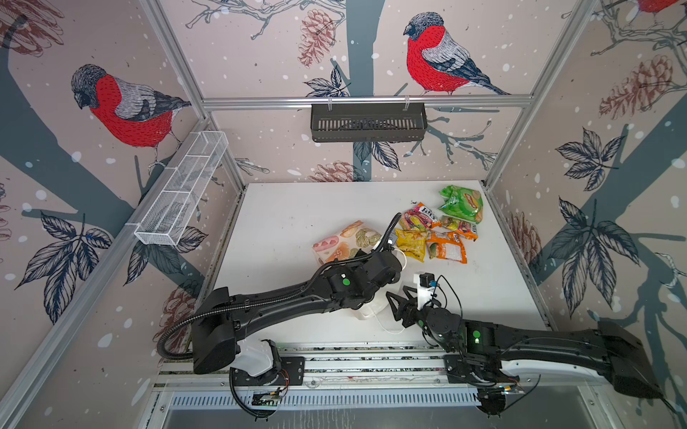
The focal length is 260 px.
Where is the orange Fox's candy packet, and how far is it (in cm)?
(449, 246), 97.4 cm
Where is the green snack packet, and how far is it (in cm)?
(466, 203), 104.3 cm
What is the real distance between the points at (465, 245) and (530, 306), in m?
0.279
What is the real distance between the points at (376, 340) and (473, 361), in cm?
31.6
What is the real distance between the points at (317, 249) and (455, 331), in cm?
49.0
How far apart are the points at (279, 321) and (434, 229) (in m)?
0.759
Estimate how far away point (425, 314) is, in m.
0.656
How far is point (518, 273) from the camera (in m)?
0.948
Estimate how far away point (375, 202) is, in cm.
114.6
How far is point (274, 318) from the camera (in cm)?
44.4
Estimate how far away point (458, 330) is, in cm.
54.3
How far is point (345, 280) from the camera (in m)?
0.533
